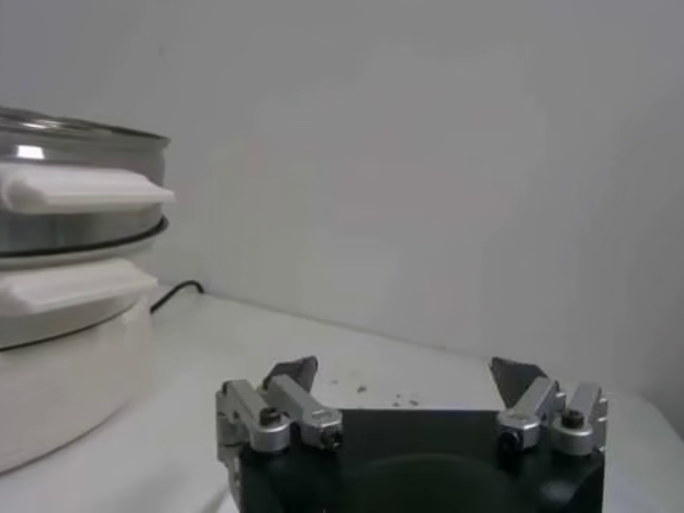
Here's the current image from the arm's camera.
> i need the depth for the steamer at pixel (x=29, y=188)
Its depth is about 23.9 centimetres.
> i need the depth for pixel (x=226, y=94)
Its depth is about 63.3 centimetres.
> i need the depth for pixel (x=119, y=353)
Its depth is about 35.7 centimetres.
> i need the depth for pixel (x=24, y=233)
Its depth is about 26.5 centimetres.
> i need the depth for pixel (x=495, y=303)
Its depth is about 57.6 centimetres.
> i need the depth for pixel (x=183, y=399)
Its depth is about 42.3 centimetres.
